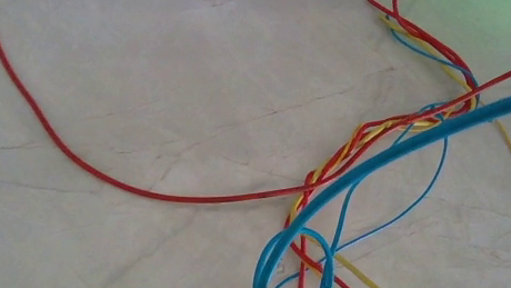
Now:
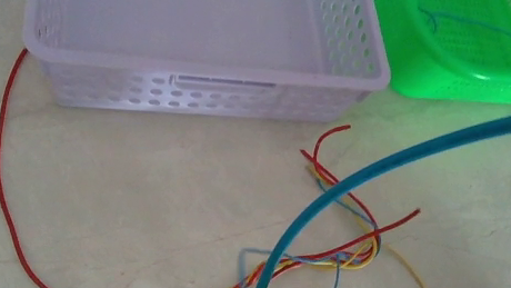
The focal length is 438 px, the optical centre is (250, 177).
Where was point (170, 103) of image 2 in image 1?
out of view
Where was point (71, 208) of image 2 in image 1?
[85, 81]
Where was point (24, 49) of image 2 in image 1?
out of view
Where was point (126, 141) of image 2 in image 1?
[143, 0]
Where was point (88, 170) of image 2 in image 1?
[100, 35]
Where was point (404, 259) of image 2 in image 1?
[491, 131]
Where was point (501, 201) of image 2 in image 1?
out of view
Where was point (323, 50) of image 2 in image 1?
out of view
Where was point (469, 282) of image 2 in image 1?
out of view
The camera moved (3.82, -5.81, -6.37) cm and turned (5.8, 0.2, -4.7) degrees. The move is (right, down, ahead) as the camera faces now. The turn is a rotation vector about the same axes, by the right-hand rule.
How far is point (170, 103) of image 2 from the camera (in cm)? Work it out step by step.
Same point in image 1: out of view, so can't triangulate
Depth ≈ 33.5 cm
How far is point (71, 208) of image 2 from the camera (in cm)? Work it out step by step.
Same point in image 1: (85, 81)
Lens distortion: small
Without the rotation = (85, 81) rotated by (-5.8, -0.2, 4.7) degrees = (93, 114)
Disparity in y = 114 - 208 = -94 px
Pixels from centre = 114 - 177 = -63 px
Depth = (focal length × move down - pixels from centre × move ahead) / disparity = (438 × (-5.81) - (-63) × (-6.37)) / (-94) = (-2544.78 - 401.31) / (-94) = -2946.09 / (-94) = 31.3 cm
